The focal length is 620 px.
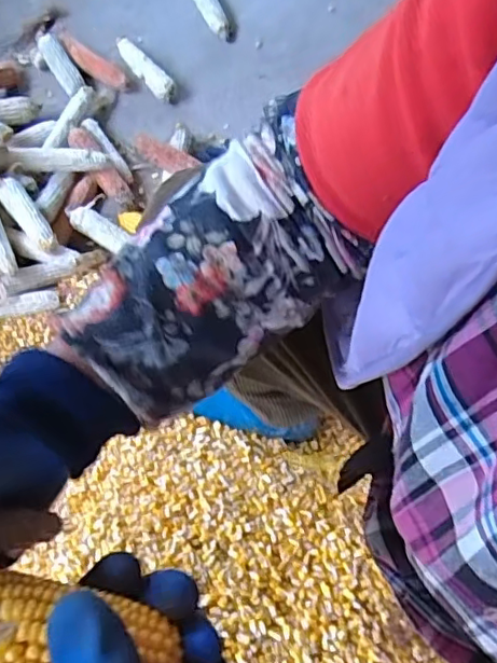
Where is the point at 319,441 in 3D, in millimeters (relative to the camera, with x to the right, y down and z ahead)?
(93, 150, 846)

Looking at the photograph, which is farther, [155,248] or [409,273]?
[155,248]

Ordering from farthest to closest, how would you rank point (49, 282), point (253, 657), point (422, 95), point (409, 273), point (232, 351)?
point (49, 282), point (253, 657), point (232, 351), point (422, 95), point (409, 273)

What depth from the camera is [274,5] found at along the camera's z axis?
1.315 m

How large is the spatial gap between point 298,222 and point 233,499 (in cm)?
44.7

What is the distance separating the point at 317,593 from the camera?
65.2 centimetres

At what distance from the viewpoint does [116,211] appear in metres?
1.052

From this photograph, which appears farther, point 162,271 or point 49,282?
point 49,282

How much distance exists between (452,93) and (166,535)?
0.535 metres

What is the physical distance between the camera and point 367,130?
29.6cm

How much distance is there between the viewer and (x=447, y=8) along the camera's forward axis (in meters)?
0.245

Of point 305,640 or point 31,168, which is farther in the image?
point 31,168

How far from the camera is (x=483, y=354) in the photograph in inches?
7.90

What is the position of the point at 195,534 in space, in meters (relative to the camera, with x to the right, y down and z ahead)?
(-0.059, 0.221, 0.663)

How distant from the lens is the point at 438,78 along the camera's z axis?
0.257 meters

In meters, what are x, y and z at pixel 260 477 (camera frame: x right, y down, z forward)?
(0.012, 0.178, 0.753)

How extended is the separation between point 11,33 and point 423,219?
1.405 metres

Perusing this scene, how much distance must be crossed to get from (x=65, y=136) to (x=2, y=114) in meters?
0.121

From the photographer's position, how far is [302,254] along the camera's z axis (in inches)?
13.78

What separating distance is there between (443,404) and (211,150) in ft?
3.288

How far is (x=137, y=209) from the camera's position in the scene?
41.64 inches

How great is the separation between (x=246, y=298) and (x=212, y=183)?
0.228 feet

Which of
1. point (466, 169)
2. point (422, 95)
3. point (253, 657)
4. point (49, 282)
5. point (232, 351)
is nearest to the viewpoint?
point (466, 169)
